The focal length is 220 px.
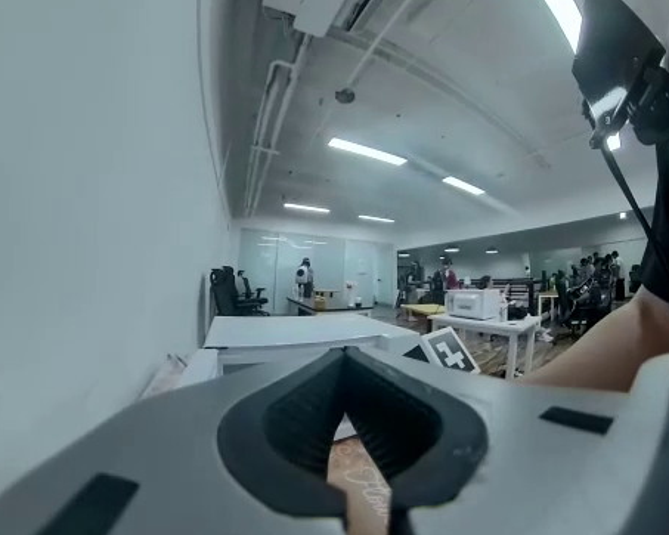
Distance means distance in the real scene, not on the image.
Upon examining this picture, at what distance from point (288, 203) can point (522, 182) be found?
18.382 ft

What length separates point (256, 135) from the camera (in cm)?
222.2

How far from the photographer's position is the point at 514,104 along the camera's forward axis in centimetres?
194.8

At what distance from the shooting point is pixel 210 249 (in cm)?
245.0

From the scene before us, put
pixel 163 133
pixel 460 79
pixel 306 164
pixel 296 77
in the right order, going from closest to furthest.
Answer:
1. pixel 163 133
2. pixel 296 77
3. pixel 460 79
4. pixel 306 164

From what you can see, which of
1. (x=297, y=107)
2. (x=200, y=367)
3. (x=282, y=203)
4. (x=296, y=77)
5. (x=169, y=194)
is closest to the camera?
(x=200, y=367)

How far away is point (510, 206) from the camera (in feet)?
15.797

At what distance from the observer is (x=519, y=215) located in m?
4.668

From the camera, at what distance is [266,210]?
17.303 ft

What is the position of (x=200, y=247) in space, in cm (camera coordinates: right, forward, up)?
(-118.7, 179.5, 15.6)

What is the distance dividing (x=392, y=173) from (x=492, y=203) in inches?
117.42

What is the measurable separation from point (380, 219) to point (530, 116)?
12.978 ft

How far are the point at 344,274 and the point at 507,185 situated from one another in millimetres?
4552

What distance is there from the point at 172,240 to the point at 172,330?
1.654ft

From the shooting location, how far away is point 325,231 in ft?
17.918

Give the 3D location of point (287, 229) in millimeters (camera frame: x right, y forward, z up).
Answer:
(-1167, 5352, 918)

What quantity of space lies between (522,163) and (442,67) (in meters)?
3.046

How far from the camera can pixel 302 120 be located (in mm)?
3084

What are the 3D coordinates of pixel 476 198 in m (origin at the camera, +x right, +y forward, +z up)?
(3.828, 5.192, 1.785)

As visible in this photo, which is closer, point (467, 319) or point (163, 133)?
point (163, 133)

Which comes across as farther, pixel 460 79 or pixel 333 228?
pixel 333 228

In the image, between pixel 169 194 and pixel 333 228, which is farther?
pixel 333 228

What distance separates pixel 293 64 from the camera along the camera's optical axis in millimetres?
1334
